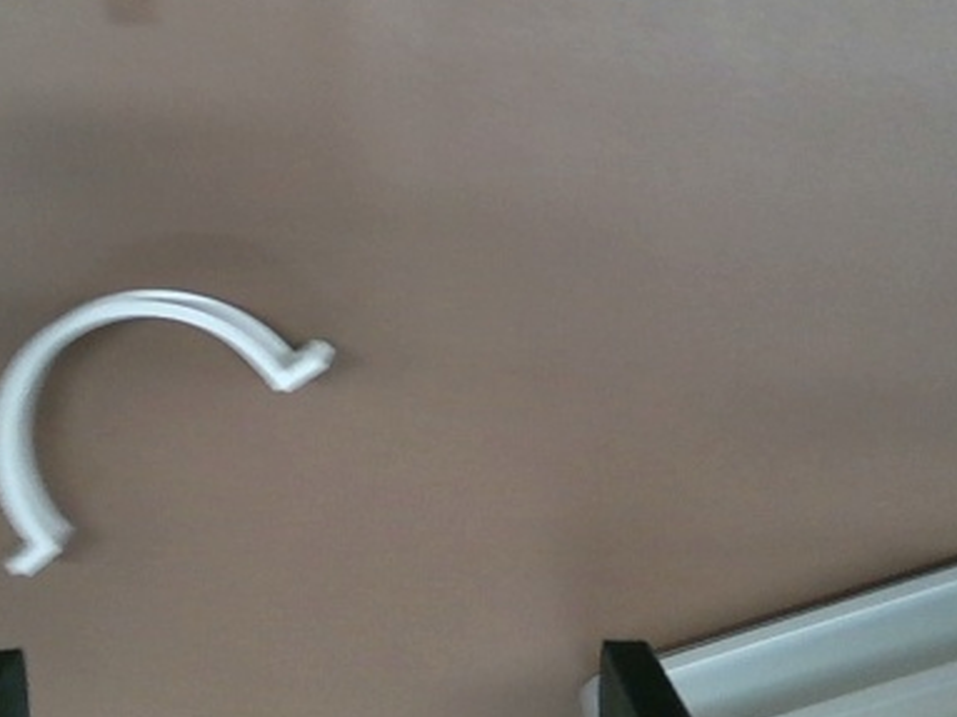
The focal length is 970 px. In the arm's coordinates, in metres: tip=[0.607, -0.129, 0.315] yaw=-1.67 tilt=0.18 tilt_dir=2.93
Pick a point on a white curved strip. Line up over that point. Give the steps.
White curved strip: at (276, 360)
Going straight down, the gripper lands at: (372, 251)
Gap right in the image: about -0.047 m
Gap up in the image: about -0.050 m
Image right, in the arm's axes = (cos(yaw), sin(yaw)) = (cos(-1.67), sin(-1.67)) = (-0.099, -0.995)
Image up, in the arm's axes = (-sin(yaw), cos(yaw)) = (0.995, -0.099)
Move = gap right * image right + gap up * image up = -0.047 * (-0.099, -0.995) + (-0.050) * (0.995, -0.099) = (-0.045, 0.052) m
Target = tip + move = (0.607, -0.129) + (-0.045, 0.052) = (0.562, -0.077) m
Length of the move = sqrt((-0.045)^2 + 0.052^2) = 0.069 m
Lined up already (within 0.02 m)? 0.069 >= 0.02, so no
